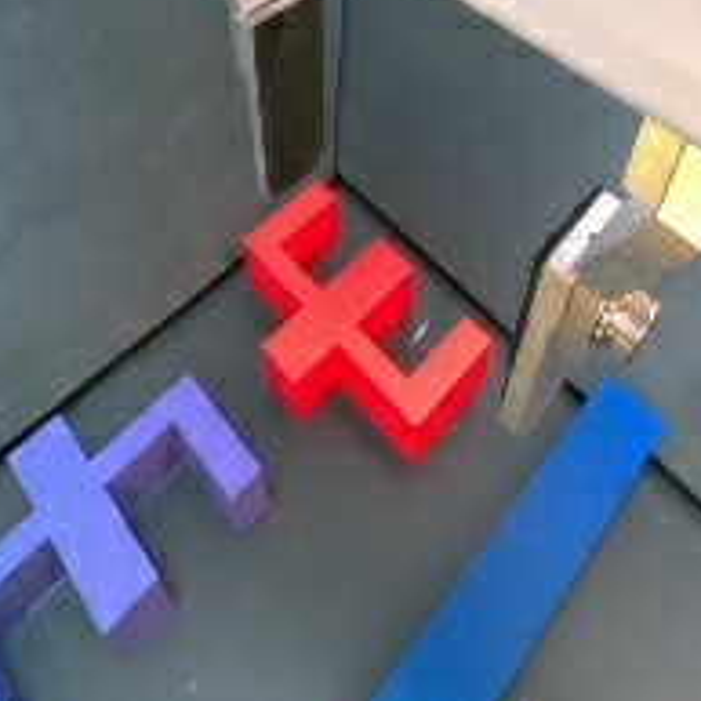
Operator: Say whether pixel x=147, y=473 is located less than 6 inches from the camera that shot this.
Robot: No.
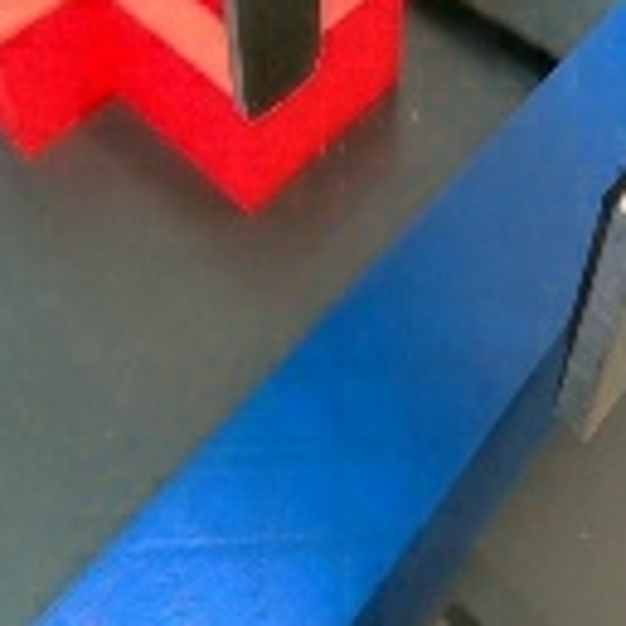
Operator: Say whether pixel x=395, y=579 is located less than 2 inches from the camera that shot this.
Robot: No.
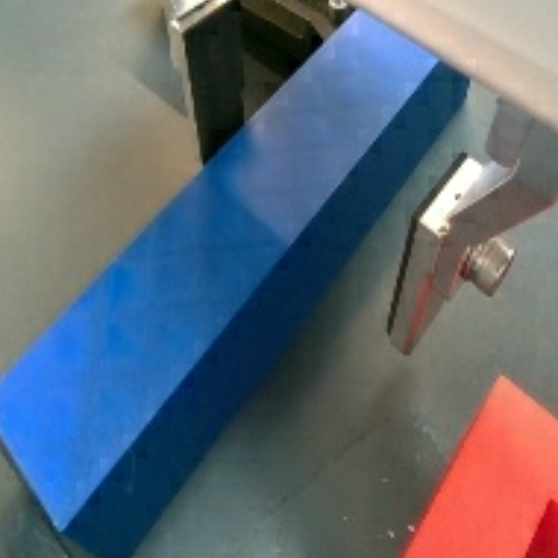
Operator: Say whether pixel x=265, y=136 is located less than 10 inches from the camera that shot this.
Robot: Yes.
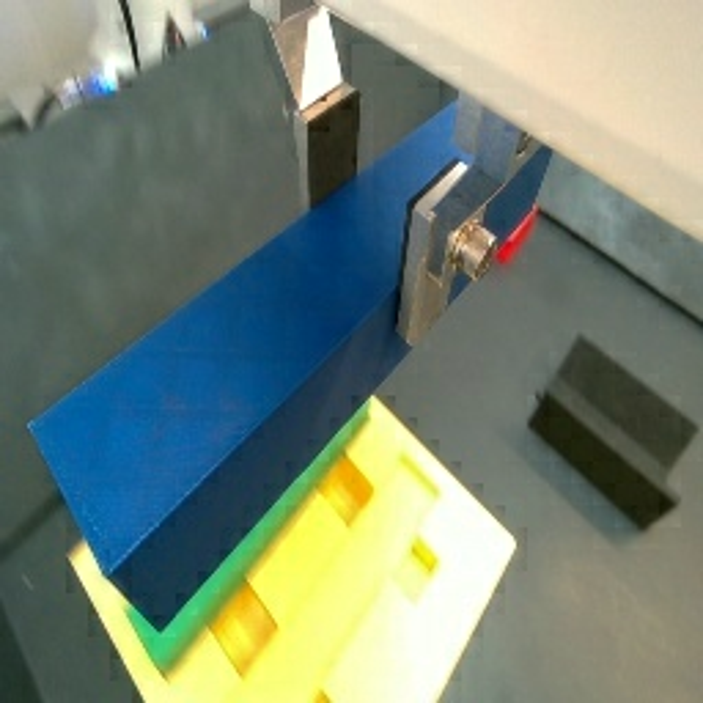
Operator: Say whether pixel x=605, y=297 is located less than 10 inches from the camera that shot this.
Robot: No.
